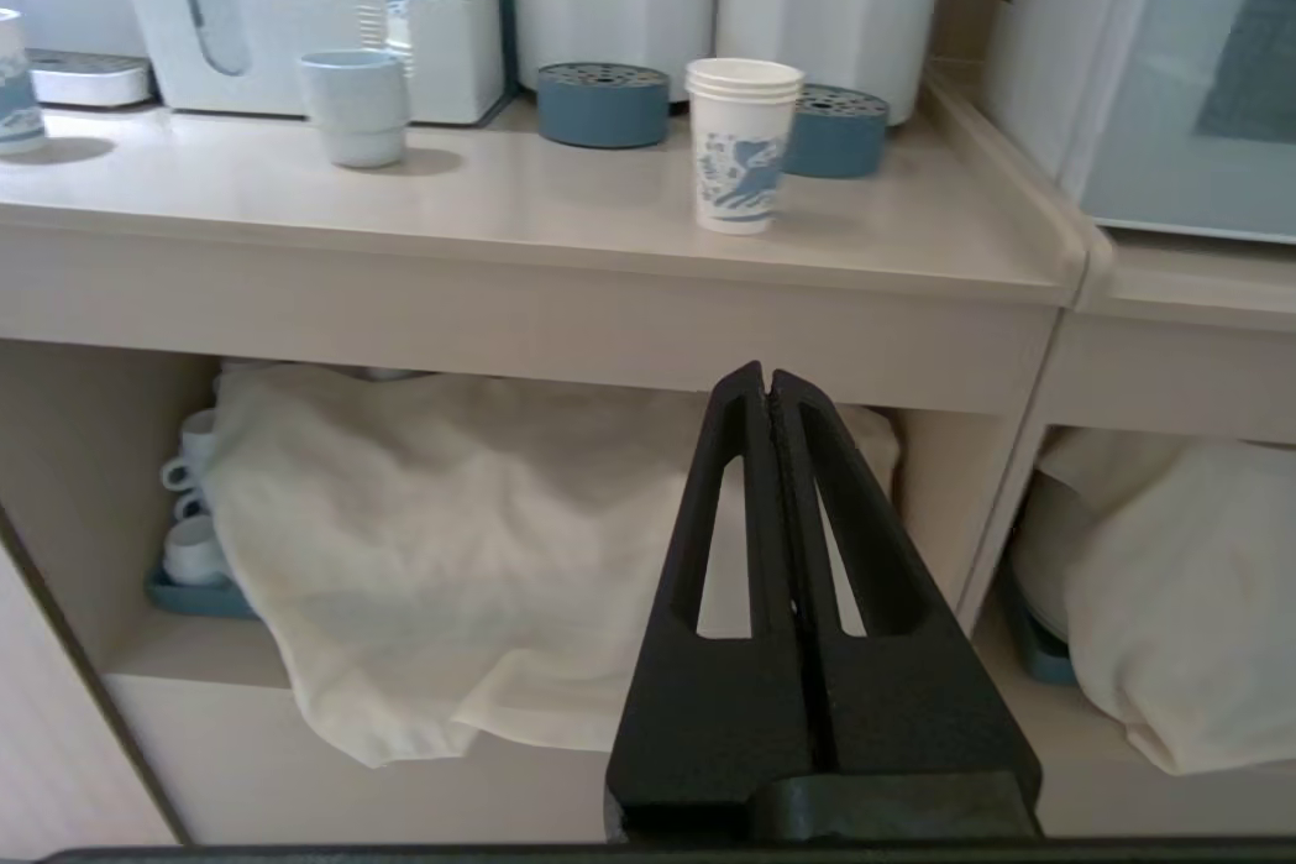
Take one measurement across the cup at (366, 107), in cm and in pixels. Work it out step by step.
Physical span ≈ 7.1 cm
Edge pixels: (308, 113), (408, 104)
Apparent span = √((408 - 308)² + (113 - 104)²) = 100 px
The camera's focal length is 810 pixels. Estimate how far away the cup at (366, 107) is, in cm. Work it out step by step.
Depth = focal length × physical span / apparent span = 810 × 7.1 / 100 = 57.5 cm
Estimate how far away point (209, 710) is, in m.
0.82
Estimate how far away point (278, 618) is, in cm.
79.0
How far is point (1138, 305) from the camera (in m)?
0.51
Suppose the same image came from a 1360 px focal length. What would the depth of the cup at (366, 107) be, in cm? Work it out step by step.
Depth = focal length × physical span / apparent span = 1360 × 7.1 / 100 = 96.6 cm
